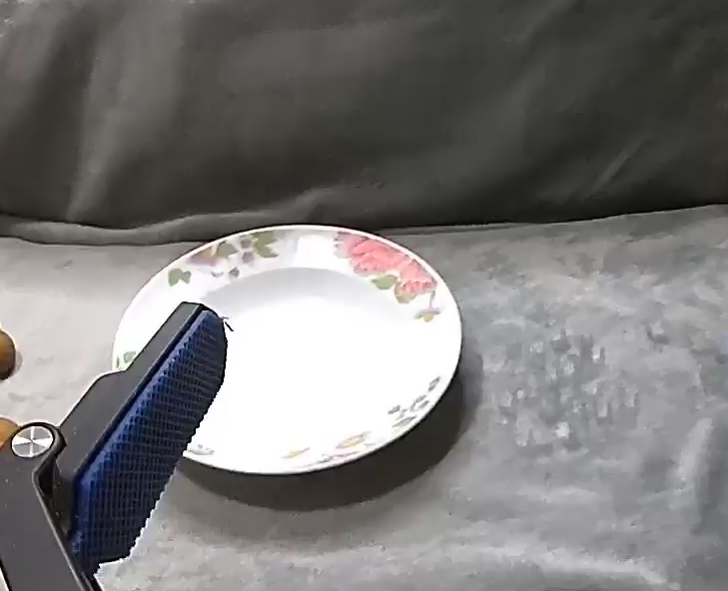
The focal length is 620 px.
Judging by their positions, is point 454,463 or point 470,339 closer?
point 454,463

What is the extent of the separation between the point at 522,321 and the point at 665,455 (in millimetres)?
117

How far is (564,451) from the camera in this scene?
0.891 feet

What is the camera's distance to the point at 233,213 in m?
0.43

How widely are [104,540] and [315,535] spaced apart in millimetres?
185

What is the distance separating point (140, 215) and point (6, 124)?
12.2 centimetres

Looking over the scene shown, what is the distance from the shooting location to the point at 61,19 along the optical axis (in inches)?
13.42

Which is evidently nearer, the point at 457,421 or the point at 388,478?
the point at 388,478

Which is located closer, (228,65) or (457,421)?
(457,421)

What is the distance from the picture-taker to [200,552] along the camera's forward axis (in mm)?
244

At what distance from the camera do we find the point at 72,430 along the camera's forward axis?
0.09 m

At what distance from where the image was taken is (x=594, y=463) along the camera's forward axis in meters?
0.26

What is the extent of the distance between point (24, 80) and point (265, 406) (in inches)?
10.61

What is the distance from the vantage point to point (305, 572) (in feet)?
0.78

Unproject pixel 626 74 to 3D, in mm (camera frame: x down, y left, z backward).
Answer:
(-140, -170, -355)

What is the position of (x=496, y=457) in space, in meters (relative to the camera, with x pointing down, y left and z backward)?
(0.077, -0.058, -0.275)

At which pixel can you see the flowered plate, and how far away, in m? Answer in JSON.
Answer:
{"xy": [312, 336], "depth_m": 0.343}

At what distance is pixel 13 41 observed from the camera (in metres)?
0.34
